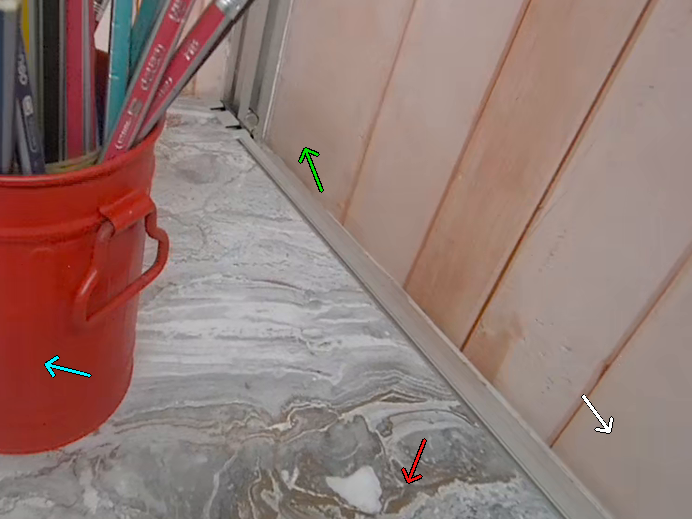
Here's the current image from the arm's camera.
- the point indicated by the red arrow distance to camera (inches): 10.4
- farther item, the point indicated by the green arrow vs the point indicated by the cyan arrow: point indicated by the green arrow
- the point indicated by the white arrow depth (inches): 13.6
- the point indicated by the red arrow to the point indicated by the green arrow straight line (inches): 11.6
